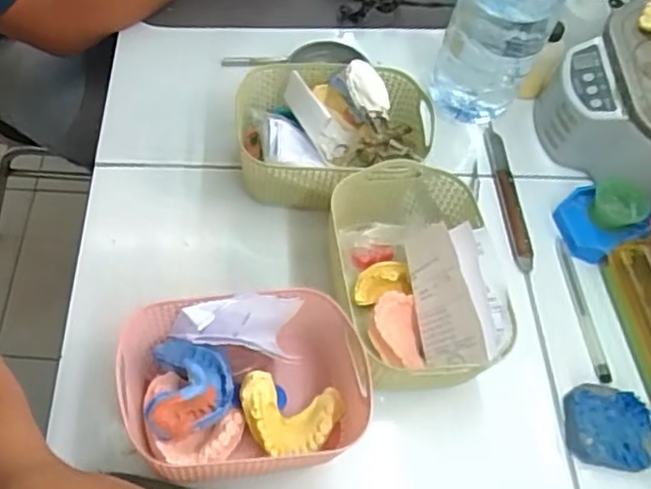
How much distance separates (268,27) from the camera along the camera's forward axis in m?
0.753

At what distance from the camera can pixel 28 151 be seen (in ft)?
3.583

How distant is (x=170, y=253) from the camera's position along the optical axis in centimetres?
60.8

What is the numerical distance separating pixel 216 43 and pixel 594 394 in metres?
0.496

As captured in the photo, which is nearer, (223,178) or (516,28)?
(516,28)

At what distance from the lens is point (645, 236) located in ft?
2.043

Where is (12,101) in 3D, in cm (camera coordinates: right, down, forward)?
(-44.9, -20.5, 87.6)

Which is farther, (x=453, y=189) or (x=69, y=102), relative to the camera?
(x=69, y=102)

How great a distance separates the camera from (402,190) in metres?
0.596

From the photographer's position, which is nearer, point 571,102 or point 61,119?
point 571,102

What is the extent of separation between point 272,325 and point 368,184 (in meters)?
0.148

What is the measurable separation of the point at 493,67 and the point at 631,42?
5.02 inches

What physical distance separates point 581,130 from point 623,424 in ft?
0.817

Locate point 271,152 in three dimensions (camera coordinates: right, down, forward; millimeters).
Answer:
(-48, -80, 571)

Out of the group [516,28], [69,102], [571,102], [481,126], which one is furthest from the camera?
[69,102]

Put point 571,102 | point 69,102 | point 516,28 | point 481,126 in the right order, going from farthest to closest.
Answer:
1. point 69,102
2. point 481,126
3. point 571,102
4. point 516,28

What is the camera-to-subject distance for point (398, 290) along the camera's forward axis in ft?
1.918

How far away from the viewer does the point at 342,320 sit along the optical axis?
1.684 feet

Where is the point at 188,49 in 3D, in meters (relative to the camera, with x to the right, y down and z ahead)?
(-0.156, -0.223, 0.724)

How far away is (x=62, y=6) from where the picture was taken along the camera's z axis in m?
0.692

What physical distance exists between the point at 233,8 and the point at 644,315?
50.9cm

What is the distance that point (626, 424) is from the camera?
56.5 centimetres

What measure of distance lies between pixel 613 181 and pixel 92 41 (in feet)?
1.827
